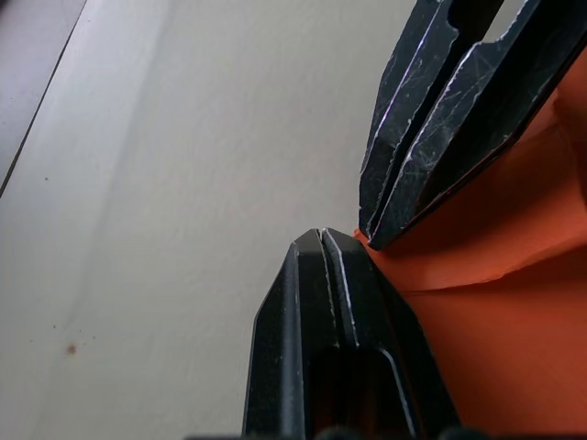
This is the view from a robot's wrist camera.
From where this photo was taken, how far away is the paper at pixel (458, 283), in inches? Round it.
3 inches.
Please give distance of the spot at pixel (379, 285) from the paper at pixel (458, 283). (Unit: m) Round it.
0.03 meters.
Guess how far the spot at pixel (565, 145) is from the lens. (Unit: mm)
91 millimeters.
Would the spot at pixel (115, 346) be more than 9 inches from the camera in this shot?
Nope.
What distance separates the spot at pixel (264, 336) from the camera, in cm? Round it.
6 centimeters.
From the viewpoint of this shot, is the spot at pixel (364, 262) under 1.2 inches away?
Nope.
